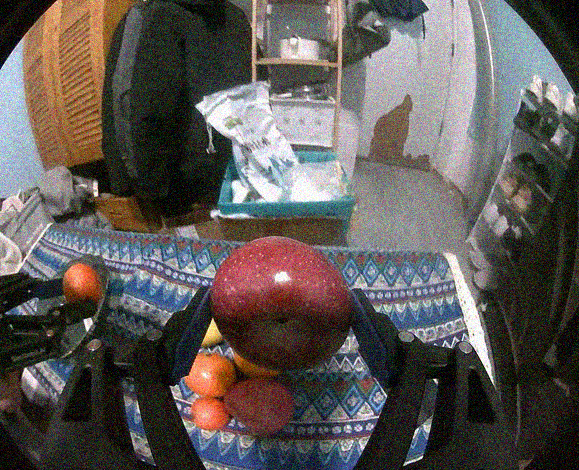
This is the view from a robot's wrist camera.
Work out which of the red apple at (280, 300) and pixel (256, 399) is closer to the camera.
the red apple at (280, 300)

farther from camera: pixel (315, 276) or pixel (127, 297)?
pixel (127, 297)

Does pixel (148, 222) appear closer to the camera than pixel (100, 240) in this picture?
no

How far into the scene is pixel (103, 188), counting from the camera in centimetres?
86.7 cm

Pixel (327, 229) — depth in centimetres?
59.6 cm

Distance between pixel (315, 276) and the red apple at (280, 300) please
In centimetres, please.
1.7 cm

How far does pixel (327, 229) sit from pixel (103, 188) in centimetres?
109.0 cm

